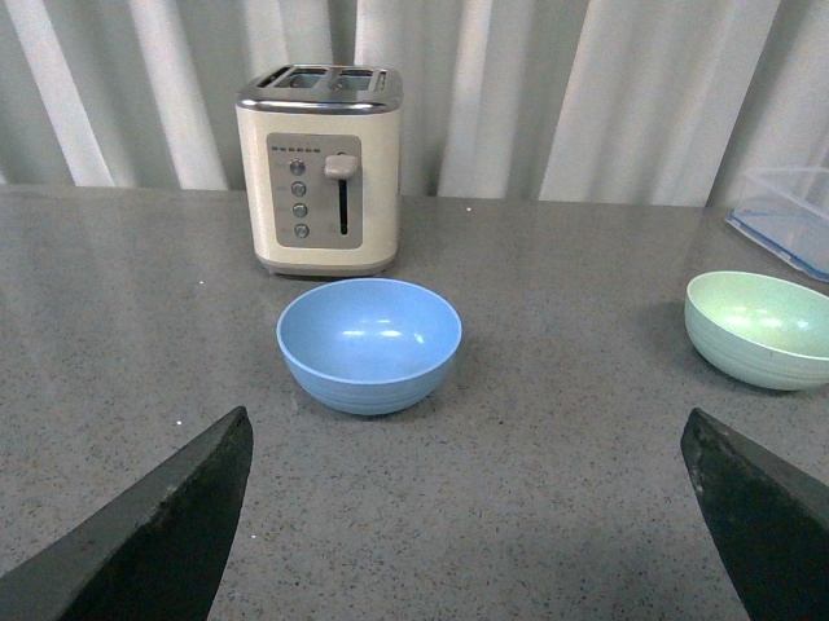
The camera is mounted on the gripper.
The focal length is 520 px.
Is the blue bowl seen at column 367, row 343 less than 14cm from where the fingers end?
No

